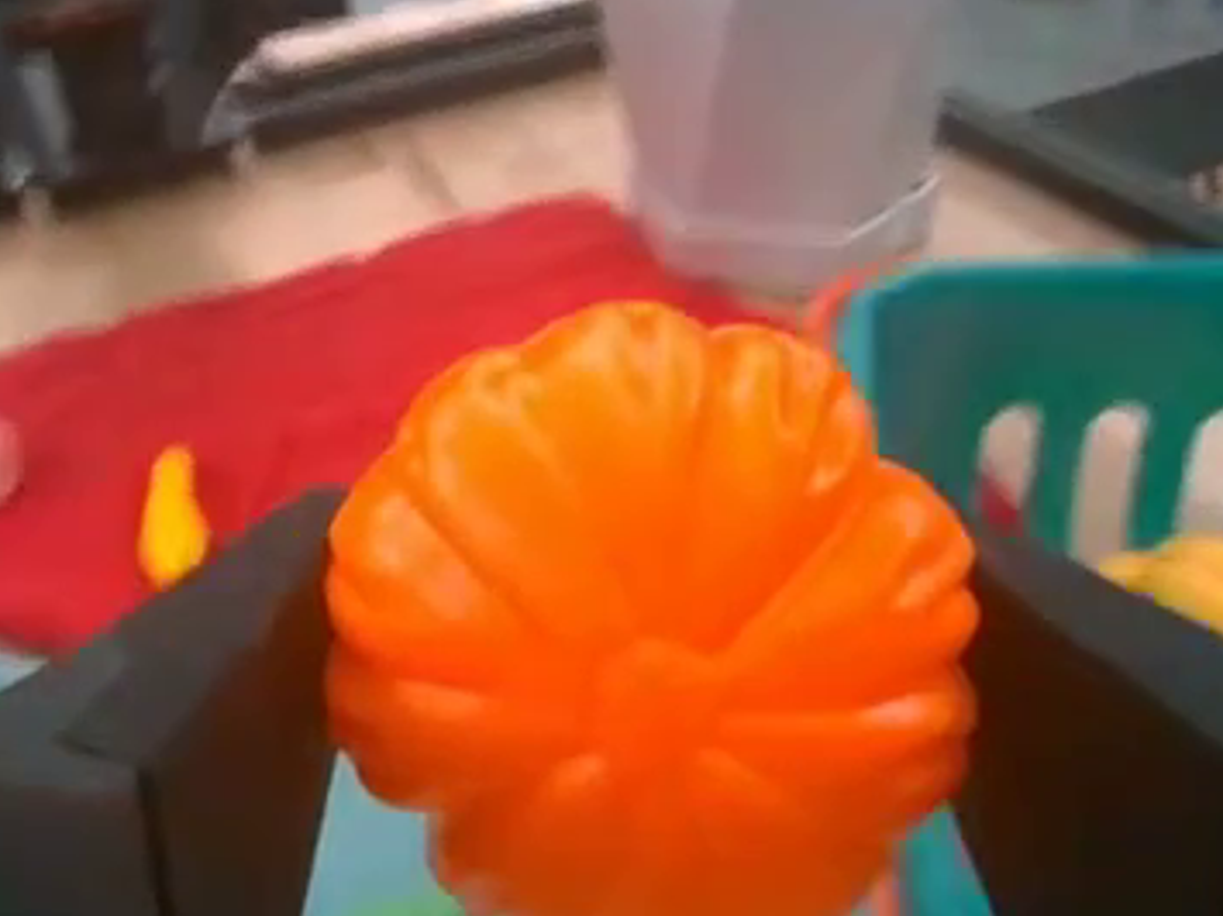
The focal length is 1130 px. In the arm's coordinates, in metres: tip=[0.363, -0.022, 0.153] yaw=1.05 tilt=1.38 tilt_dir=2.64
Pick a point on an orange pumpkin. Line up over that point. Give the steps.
Orange pumpkin: pixel (632, 625)
Going straight down, the gripper lands at: (631, 576)
Gap right in the picture ≈ -0.001 m
Gap up in the picture ≈ -0.022 m
Picture right, in the arm's axes = (cos(yaw), sin(yaw)) = (cos(1.05), sin(1.05)) = (0.498, 0.867)
Picture up, in the arm's axes = (-sin(yaw), cos(yaw)) = (-0.867, 0.498)
Move = gap right × picture right + gap up × picture up = -0.001 × (0.498, 0.867) + (-0.022) × (-0.867, 0.498) = (0.019, -0.012) m
Target = tip + move = (0.363, -0.022) + (0.019, -0.012) = (0.382, -0.034) m
Length of the move = √(0.019² + (-0.012)²) = 0.022 m
Lined up before the move (within 0.02 m)? 0.022 ≥ 0.02, so no
